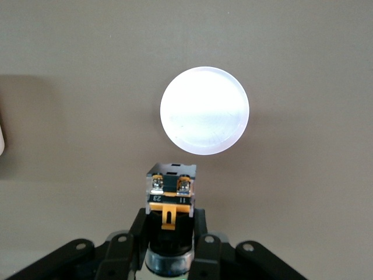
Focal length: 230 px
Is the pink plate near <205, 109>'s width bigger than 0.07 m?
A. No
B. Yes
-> B.
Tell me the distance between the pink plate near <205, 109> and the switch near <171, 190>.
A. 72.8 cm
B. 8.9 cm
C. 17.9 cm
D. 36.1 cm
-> D.
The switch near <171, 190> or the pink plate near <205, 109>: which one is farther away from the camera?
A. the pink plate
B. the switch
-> A.
